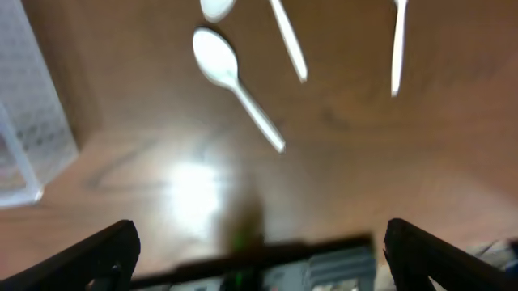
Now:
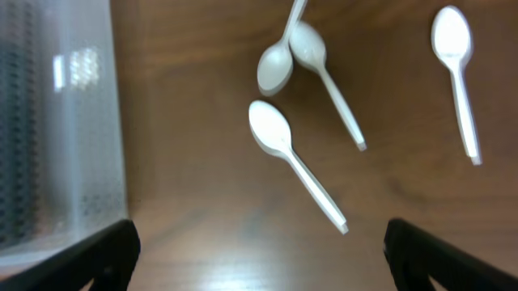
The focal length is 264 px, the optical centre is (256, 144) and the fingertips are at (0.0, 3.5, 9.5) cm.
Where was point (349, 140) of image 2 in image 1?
[293, 72]
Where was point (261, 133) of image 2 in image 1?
[205, 65]
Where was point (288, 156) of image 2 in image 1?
[234, 88]
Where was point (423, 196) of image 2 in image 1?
[351, 121]
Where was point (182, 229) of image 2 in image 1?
[135, 155]
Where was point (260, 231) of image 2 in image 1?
[210, 153]
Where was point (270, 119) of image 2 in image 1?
[216, 49]
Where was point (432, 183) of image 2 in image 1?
[360, 112]
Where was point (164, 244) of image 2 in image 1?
[119, 170]
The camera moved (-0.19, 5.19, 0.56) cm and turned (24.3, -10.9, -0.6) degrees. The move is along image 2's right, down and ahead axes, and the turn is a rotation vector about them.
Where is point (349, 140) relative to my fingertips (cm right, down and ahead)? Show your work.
Same point in image 1: (293, 72)
Lens distortion: small
Corrected for the turn = (293, 72) rotated by (-24.3, 10.9, 0.6) degrees = (346, 186)
Parallax in y = 186 − 140 = 46 px
Pixels from centre = 186 − 144 = 42 px
Depth = (focal length × move down − pixels from centre × move ahead) / parallax = (264 × 5.19 − 42 × 0.56) / 46 = (1370.16 − 23.52) / 46 = 1346.64 / 46 = 29.3 cm
Right of the camera = (x − centre x) × depth / focal length = (349 − 256) × 29.3 / 264 = 10.3 cm
Down from the camera = (y − centre y) × depth / focal length = (140 − 144) × 29.3 / 264 = -0.4 cm
Offset = (right, down, depth) − fingertips = (10.3, -0.4, 29.3) − (0.0, 3.5, 9.5) = (10.3, -3.9, 19.8) cm
Would the fingertips close on that exact spot? no
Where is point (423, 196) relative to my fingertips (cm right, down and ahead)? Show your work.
Same point in image 1: (351, 121)
Lens distortion: small
Corrected for the turn = (351, 121) rotated by (-24.3, 10.9, 0.6) degrees = (421, 242)
Parallax in y = 242 − 196 = 46 px
Pixels from centre = 242 − 144 = 98 px
Depth = (focal length × move down − pixels from centre × move ahead) / parallax = (264 × 5.19 − 98 × 0.56) / 46 = (1370.16 − 54.88) / 46 = 1315.28 / 46 = 28.6 cm
Right of the camera ≈ 18.3 cm
Down from the camera ≈ 5.7 cm
Offset = (right, down, depth) − fingertips = (18.3, 5.7, 28.6) − (0.0, 3.5, 9.5) = (18.3, 2.2, 19.1) cm
Would the fingertips close on that exact spot? no
